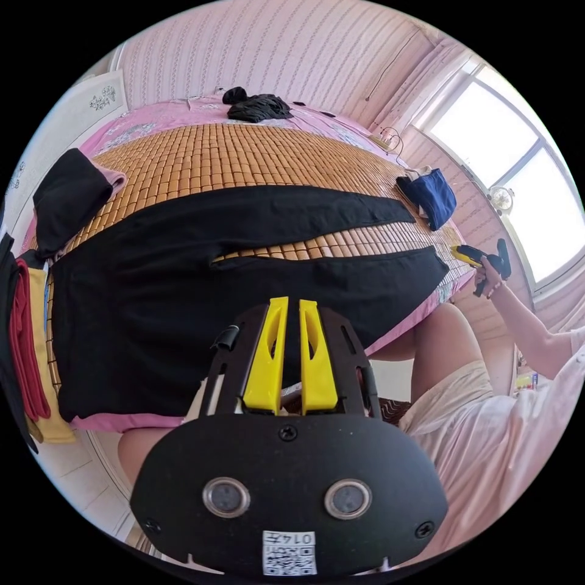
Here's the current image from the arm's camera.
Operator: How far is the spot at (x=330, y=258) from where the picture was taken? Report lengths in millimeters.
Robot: The spot at (x=330, y=258) appears at a camera distance of 331 mm.
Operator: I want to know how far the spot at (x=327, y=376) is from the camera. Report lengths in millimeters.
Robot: Along the camera's viewing axis, the spot at (x=327, y=376) is 70 mm out.
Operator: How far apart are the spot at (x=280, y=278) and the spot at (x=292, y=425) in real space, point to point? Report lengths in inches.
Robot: Measured point to point, the spot at (x=280, y=278) and the spot at (x=292, y=425) are 9.5 in apart.
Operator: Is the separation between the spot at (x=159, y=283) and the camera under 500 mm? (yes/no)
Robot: Yes
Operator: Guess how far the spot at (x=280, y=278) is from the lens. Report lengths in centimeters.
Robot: From the lens, the spot at (x=280, y=278) is about 27.6 cm away.
